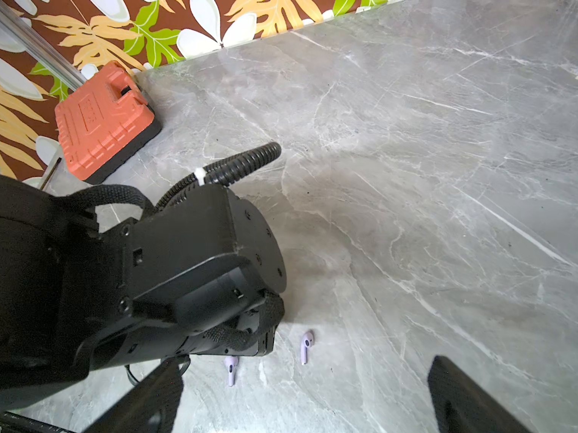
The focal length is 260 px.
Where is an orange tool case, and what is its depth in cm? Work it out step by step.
Position in the image: (108, 122)
Endpoints: (64, 156), (140, 92)
Span in pixels = √((140 − 64)² + (156 − 92)²) = 99 px
Real span ≈ 19.2 cm
Distance from the camera = focal length × real span ÷ span in pixels = 260 × 19.2 ÷ 99 = 50.4 cm
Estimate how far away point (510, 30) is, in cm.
38.5
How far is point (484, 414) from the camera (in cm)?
7.1
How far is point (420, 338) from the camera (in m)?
0.270
